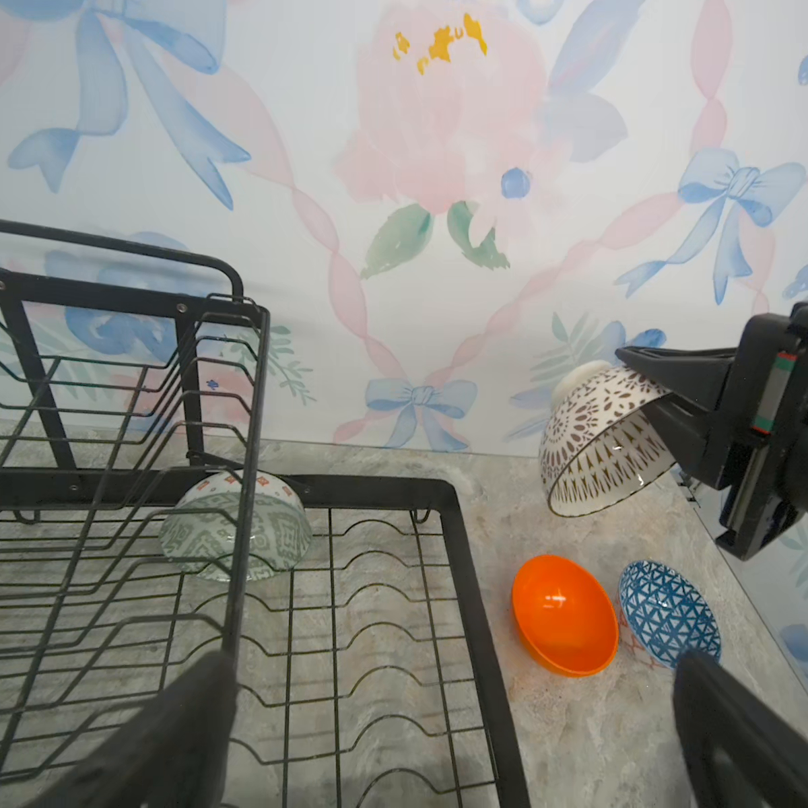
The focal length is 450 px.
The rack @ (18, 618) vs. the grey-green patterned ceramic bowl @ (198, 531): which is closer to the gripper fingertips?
the grey-green patterned ceramic bowl

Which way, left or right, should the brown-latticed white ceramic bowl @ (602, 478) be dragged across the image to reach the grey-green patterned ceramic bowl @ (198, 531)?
left

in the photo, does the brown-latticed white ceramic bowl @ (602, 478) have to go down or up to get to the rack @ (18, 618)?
down

